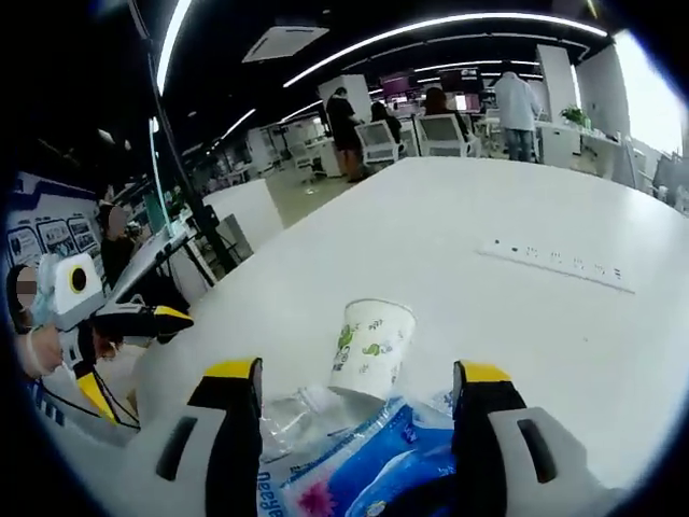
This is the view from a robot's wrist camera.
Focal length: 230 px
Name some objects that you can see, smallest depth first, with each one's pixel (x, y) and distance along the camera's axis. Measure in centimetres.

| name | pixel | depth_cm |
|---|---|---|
| white paper cup | [376, 335] | 17.4 |
| white office chair | [441, 135] | 188.7 |
| computer monitor | [461, 105] | 227.2 |
| white office chair | [379, 145] | 243.6 |
| white office chair | [301, 158] | 431.5 |

